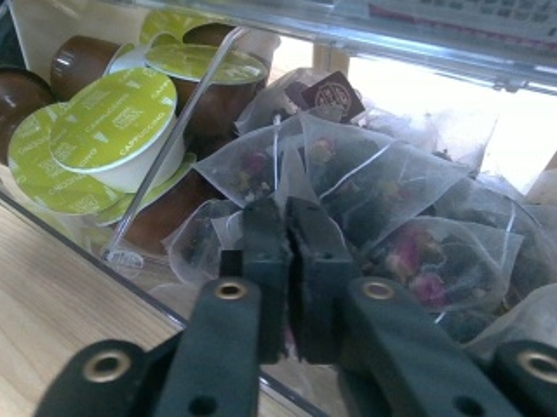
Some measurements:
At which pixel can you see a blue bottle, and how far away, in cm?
I can't see the blue bottle here.
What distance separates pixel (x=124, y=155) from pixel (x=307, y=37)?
About 7.1 centimeters, straight-line.
